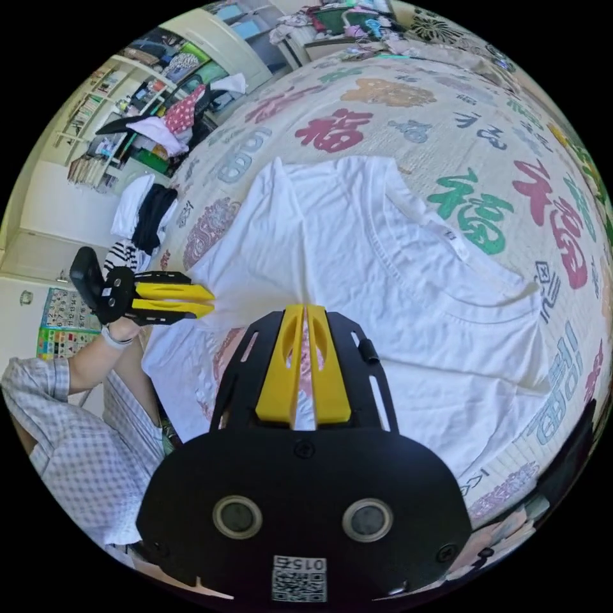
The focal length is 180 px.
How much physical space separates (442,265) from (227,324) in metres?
0.264

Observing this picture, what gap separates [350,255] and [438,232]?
0.311 feet

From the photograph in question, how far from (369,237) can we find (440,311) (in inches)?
3.93

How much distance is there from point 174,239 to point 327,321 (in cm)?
42.3

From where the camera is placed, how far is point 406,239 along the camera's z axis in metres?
0.152

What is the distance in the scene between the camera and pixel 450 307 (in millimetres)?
132

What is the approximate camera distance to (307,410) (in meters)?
0.180

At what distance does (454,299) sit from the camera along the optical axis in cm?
13.1

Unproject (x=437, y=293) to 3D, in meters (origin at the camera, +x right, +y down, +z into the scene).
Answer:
(0.121, -0.016, 0.138)

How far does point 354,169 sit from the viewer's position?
7.07 inches

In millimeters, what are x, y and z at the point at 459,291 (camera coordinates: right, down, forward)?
(143, -18, 129)

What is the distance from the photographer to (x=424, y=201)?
0.145 meters

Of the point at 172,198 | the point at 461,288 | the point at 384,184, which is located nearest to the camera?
the point at 461,288

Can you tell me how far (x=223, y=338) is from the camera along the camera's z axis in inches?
9.32

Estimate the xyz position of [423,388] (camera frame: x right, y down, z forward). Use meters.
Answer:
(0.111, 0.072, 0.137)

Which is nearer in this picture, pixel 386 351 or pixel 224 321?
pixel 386 351

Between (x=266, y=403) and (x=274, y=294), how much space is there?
157mm

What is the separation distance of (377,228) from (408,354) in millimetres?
128

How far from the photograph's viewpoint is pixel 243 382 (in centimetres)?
6.9

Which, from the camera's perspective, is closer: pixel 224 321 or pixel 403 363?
pixel 403 363

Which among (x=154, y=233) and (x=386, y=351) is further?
(x=154, y=233)

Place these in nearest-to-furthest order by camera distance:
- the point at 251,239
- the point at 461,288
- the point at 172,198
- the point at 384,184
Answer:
the point at 461,288, the point at 384,184, the point at 251,239, the point at 172,198

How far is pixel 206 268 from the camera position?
0.264 meters
